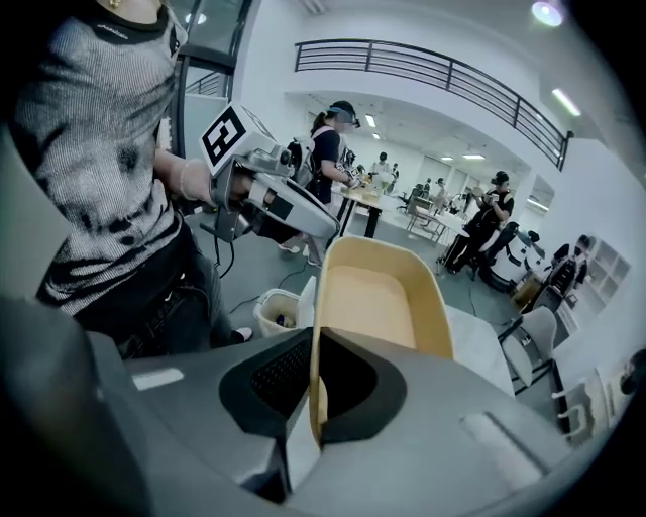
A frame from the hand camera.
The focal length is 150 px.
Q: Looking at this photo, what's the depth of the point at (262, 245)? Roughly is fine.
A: approximately 1.7 m
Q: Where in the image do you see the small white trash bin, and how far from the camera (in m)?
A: (275, 310), 0.8 m
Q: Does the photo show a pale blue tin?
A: no
